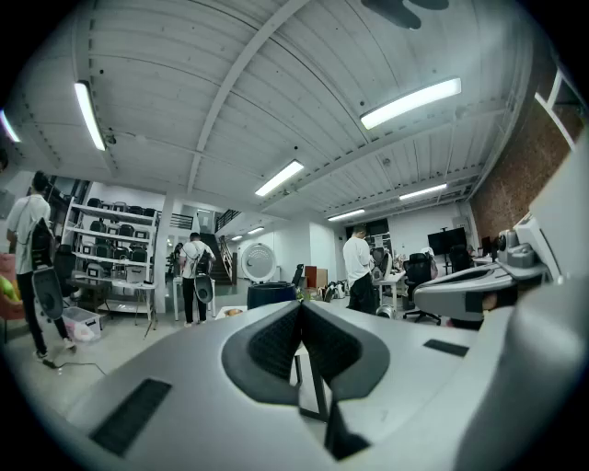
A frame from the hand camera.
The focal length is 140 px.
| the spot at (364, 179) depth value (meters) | 2.893 |
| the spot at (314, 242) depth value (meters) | 4.225 |
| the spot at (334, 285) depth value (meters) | 3.964 |
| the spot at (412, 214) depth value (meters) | 3.907 |
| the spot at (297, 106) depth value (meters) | 1.328 |
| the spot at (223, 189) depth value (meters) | 3.047 |
